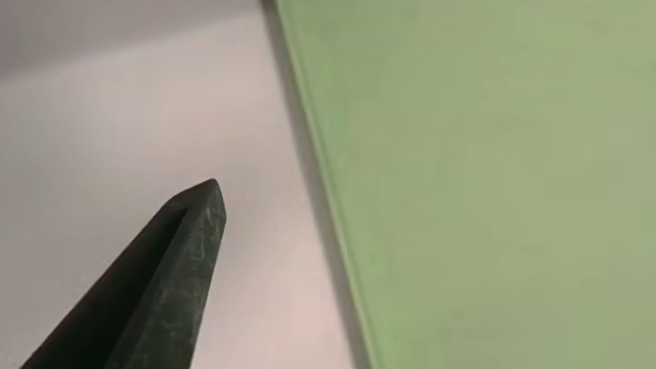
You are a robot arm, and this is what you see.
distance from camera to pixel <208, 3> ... 30.8 centimetres.
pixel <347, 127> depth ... 29.7 centimetres.
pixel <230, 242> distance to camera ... 29.4 centimetres.
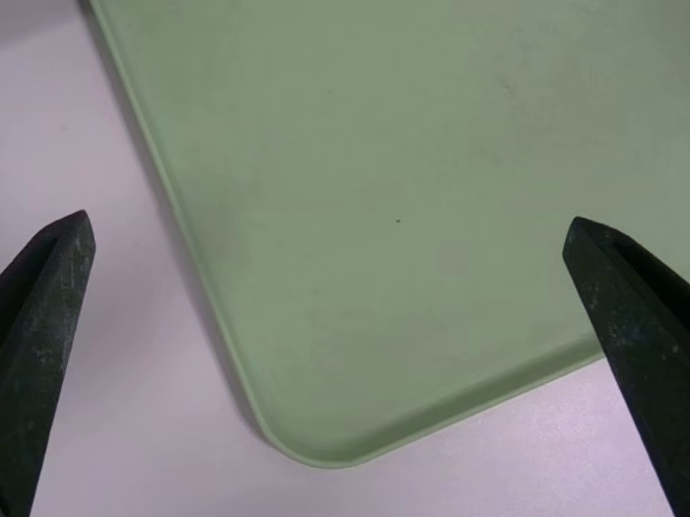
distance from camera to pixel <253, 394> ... 27.0 centimetres.
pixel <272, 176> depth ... 27.7 centimetres.
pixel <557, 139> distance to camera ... 29.8 centimetres.
